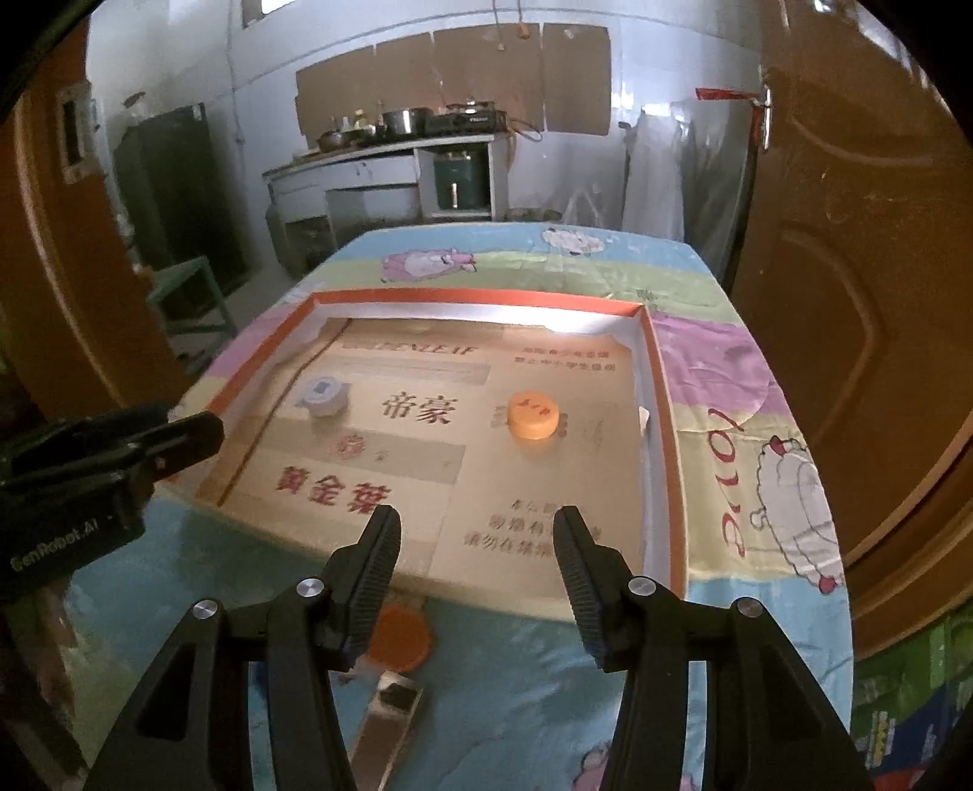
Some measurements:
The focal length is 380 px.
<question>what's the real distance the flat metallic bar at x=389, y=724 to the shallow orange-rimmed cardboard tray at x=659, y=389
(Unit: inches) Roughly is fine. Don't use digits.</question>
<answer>Nine inches.</answer>
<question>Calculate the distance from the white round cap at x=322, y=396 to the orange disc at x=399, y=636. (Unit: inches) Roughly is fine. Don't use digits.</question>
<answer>Six inches.</answer>
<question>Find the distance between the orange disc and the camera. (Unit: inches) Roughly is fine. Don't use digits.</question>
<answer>Five inches.</answer>
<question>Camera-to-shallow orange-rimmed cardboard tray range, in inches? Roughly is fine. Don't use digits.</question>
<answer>Eight inches.</answer>
